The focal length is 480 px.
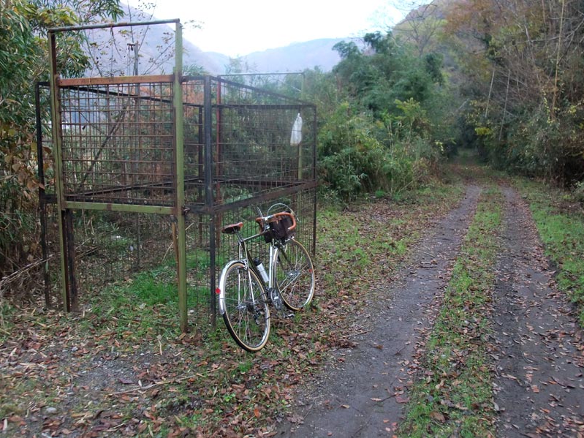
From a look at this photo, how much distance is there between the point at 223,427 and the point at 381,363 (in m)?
1.50

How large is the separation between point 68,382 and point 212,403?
110 centimetres

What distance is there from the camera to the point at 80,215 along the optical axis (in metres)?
5.92

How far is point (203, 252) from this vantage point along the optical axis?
6.39 metres

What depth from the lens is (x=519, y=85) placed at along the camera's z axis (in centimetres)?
1952

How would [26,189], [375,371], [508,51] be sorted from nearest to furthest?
1. [375,371]
2. [26,189]
3. [508,51]

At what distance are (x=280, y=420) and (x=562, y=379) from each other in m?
2.26

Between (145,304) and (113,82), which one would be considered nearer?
(113,82)

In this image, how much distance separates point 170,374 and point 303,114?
4.04 meters

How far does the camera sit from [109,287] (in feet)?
17.8

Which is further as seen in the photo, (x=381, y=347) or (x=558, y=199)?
(x=558, y=199)

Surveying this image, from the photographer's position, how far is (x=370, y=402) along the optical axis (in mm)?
3371

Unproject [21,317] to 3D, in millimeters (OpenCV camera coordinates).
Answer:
(-2474, 903, 4493)

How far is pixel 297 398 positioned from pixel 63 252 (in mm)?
2639

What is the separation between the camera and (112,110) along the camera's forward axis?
14.8 feet

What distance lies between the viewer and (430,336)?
174 inches

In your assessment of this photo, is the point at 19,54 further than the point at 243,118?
No

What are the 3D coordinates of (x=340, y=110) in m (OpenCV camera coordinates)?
(1.26, -2.78, 12.41)

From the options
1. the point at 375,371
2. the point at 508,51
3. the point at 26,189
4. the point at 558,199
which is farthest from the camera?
the point at 508,51

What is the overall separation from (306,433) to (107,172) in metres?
2.80

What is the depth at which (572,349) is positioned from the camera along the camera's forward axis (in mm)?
4239

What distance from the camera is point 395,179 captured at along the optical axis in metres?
13.2

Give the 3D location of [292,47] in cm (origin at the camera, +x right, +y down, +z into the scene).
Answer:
(5, -1023, 2885)
